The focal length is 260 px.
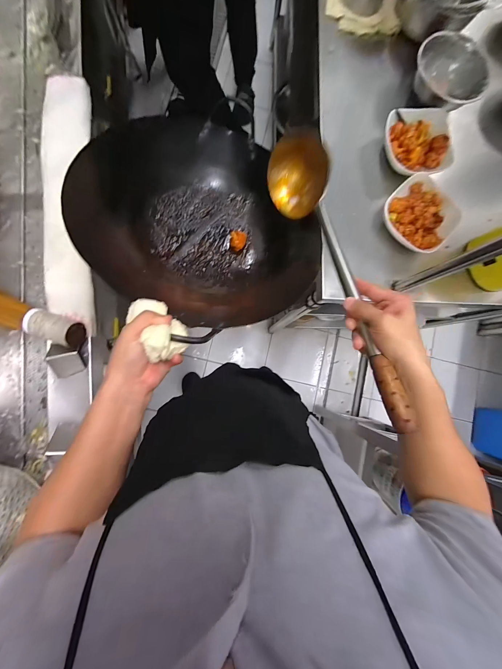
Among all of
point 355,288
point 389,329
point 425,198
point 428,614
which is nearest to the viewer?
point 428,614

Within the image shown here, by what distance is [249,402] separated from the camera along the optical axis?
1.820 feet

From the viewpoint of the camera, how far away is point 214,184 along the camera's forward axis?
22.72 inches

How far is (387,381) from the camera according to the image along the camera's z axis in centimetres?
32.6

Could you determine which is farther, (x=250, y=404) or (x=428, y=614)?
(x=250, y=404)

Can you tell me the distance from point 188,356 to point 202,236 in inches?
30.86

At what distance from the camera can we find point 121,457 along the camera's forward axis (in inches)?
13.31

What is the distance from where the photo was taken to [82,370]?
529 millimetres

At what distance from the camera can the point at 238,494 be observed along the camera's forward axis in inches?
8.97

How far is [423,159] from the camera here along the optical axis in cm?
56.8

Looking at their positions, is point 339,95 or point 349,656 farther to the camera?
point 339,95

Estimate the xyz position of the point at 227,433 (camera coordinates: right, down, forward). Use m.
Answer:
(-0.050, 0.208, 0.545)

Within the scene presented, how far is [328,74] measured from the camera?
593mm

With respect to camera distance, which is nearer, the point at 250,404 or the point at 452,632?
the point at 452,632

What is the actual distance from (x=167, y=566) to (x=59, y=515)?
202 mm

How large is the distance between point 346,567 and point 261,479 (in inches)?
3.54

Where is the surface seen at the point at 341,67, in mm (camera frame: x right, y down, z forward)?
(210, -617, 598)

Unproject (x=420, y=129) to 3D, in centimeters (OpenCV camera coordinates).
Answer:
(36.3, -44.0, 55.6)

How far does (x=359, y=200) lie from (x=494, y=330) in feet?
4.41

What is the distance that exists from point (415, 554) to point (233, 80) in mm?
1903

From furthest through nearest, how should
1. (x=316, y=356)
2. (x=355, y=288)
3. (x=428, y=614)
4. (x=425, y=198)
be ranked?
(x=316, y=356)
(x=425, y=198)
(x=355, y=288)
(x=428, y=614)

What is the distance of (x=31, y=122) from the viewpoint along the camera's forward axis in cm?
59.8

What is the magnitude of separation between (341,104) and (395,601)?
827mm
